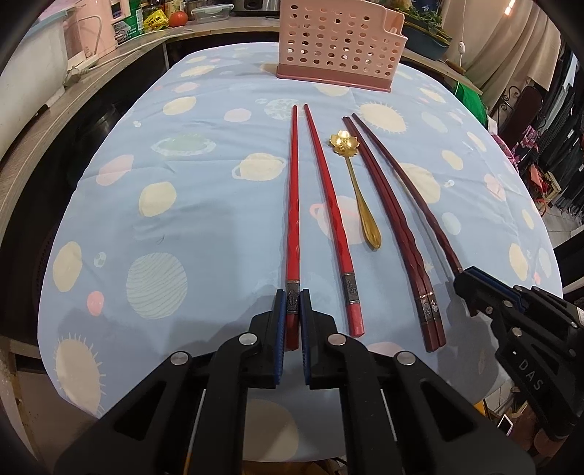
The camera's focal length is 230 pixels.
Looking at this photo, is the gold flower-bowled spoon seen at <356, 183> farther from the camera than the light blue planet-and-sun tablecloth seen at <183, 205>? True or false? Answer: True.
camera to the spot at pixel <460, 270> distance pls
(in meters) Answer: Roughly 0.138 meters.
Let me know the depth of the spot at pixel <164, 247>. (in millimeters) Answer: Roughly 138 millimeters.
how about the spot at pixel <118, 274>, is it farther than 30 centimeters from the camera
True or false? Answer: False.
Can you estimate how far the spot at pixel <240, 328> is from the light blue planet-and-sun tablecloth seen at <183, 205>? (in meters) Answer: Roughly 0.100 meters.
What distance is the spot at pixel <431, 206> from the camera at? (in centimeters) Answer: Roughly 17.5 centimeters.
